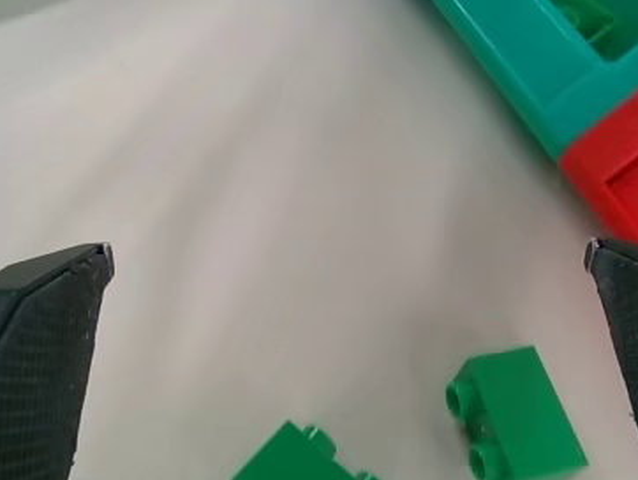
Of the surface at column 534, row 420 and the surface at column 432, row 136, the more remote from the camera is the surface at column 432, row 136.
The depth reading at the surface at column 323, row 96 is 24 centimeters.
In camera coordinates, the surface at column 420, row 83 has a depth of 25 centimeters.
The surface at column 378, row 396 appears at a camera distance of 18 centimeters.
